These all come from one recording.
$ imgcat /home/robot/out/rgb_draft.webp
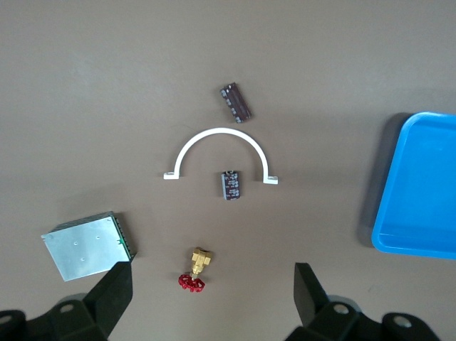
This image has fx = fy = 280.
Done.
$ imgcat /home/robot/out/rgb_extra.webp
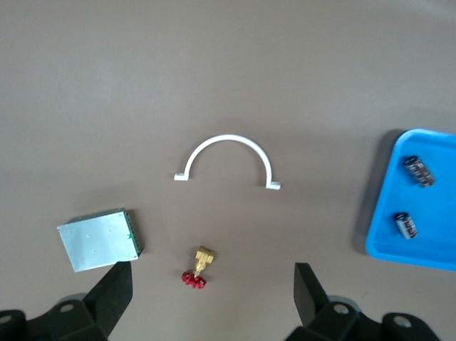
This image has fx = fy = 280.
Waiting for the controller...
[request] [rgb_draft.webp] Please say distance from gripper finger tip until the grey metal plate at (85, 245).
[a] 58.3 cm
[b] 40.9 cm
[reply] b
